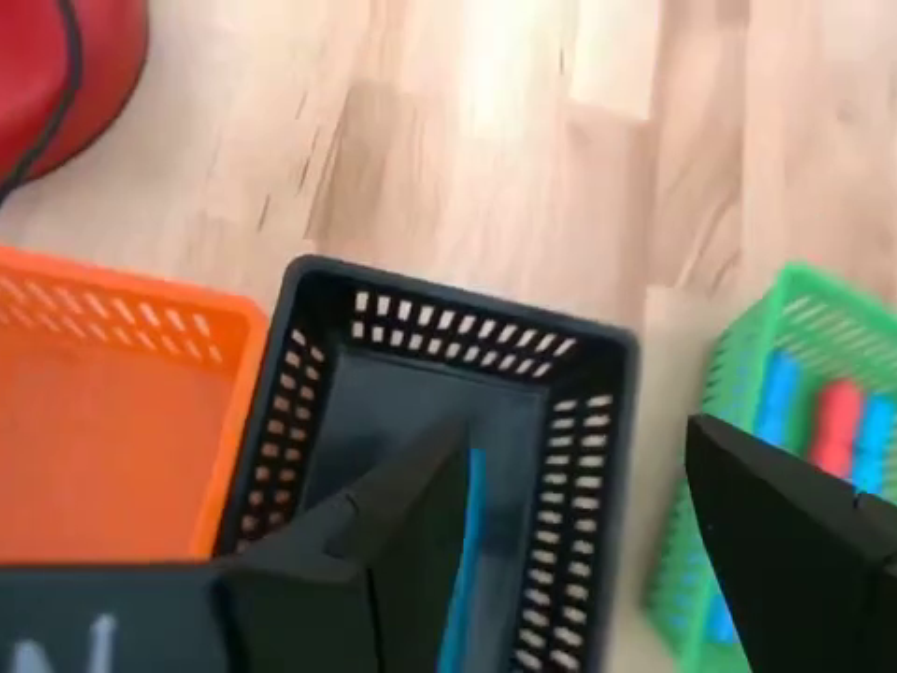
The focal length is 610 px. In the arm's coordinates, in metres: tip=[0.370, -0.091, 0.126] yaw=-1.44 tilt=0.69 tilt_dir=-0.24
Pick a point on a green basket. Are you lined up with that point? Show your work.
Green basket: pixel (849, 339)
Going straight down, the gripper lands at: (460, 486)
Offset right in the picture ~ 0.153 m
Offset up in the picture ~ 0.059 m
Picture right, in the arm's axes = (cos(yaw), sin(yaw)) = (cos(-1.44), sin(-1.44)) = (0.130, -0.991)
Picture up, in the arm's axes = (-sin(yaw), cos(yaw)) = (0.991, 0.130)
Move = offset right * picture right + offset up * picture up = 0.153 * (0.130, -0.991) + 0.059 * (0.991, 0.130) = (0.078, -0.144) m
Target = tip + move = (0.370, -0.091) + (0.078, -0.144) = (0.448, -0.235) m
Length of the move = sqrt(0.078**2 + (-0.144)**2) = 0.164 m
Lined up (within 0.02 m)? 0.164 >= 0.02, so no
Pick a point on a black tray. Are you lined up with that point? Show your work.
Black tray: pixel (400, 352)
Going straight down, the gripper lands at: (460, 486)
Offset right in the picture ~ -0.025 m
Offset up in the picture ~ 0.048 m
Picture right, in the arm's axes = (cos(yaw), sin(yaw)) = (cos(-1.44), sin(-1.44)) = (0.130, -0.991)
Picture up, in the arm's axes = (-sin(yaw), cos(yaw)) = (0.991, 0.130)
Move = offset right * picture right + offset up * picture up = -0.025 * (0.130, -0.991) + 0.048 * (0.991, 0.130) = (0.044, 0.031) m
Target = tip + move = (0.370, -0.091) + (0.044, 0.031) = (0.414, -0.060) m
Length of the move = sqrt(0.044**2 + 0.031**2) = 0.054 m
Lined up (within 0.02 m)? 0.054 >= 0.02, so no
